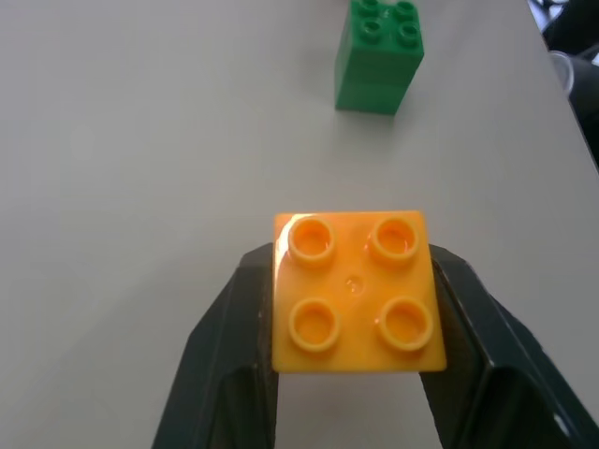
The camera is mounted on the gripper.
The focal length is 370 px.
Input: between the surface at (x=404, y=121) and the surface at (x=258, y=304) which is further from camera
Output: The surface at (x=404, y=121).
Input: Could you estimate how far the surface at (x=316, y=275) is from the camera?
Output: 3.0 inches.
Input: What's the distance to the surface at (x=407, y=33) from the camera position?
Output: 6.0 inches.
